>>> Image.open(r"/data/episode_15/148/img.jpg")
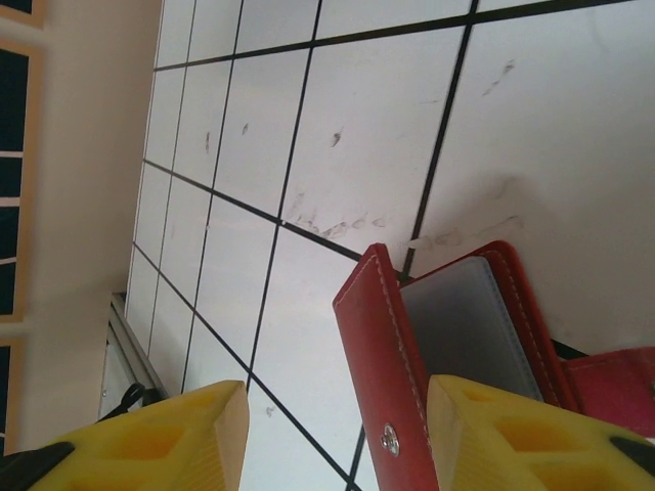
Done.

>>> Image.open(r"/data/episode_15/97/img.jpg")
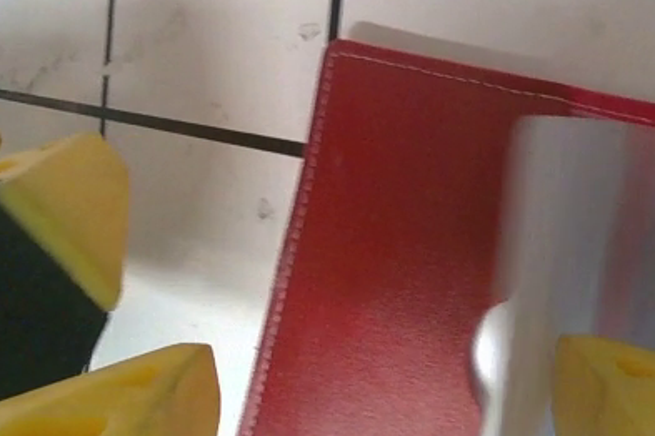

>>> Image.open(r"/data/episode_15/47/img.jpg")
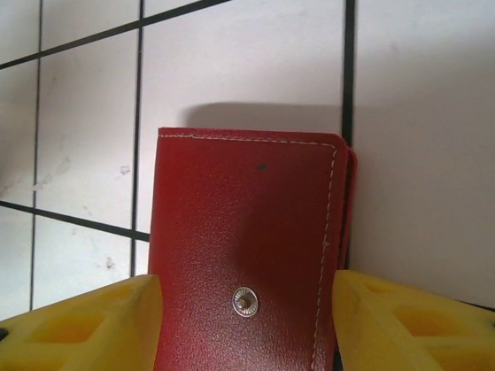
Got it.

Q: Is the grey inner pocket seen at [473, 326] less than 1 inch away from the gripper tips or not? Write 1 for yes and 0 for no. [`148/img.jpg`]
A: 0
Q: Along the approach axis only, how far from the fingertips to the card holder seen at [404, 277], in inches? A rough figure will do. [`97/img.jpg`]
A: Looks like 2 inches.
